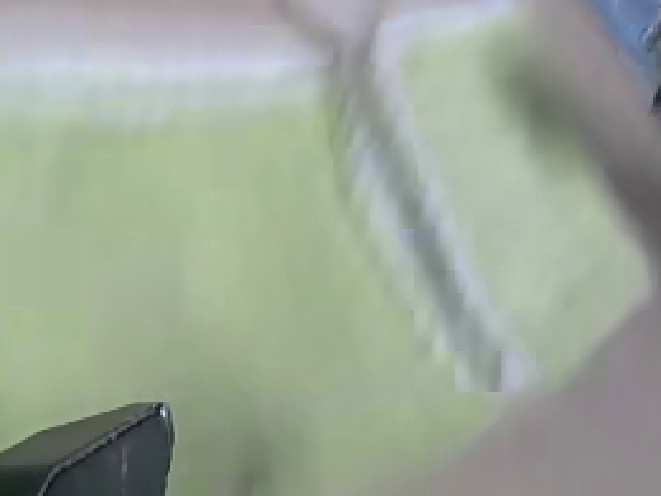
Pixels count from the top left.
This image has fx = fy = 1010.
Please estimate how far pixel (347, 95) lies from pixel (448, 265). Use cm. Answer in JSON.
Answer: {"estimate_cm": 6.0}
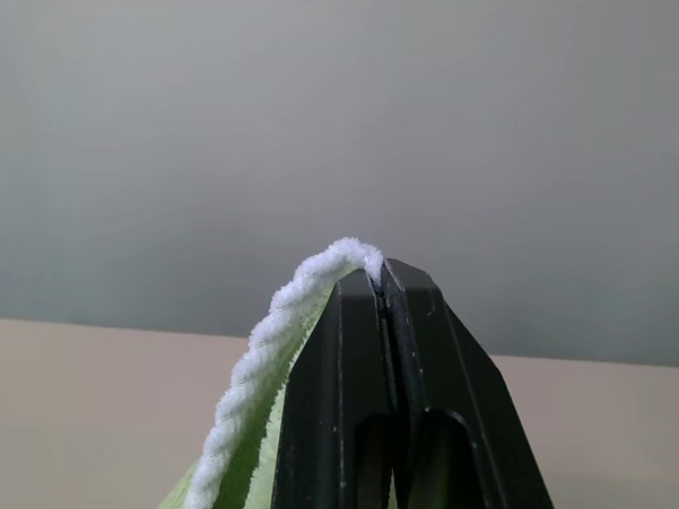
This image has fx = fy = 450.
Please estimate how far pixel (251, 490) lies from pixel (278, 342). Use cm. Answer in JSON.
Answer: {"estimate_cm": 2.9}
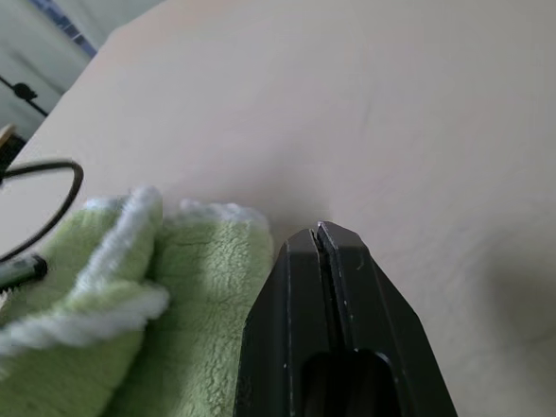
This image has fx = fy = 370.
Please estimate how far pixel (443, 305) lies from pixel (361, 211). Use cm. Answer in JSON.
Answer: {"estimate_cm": 5.3}
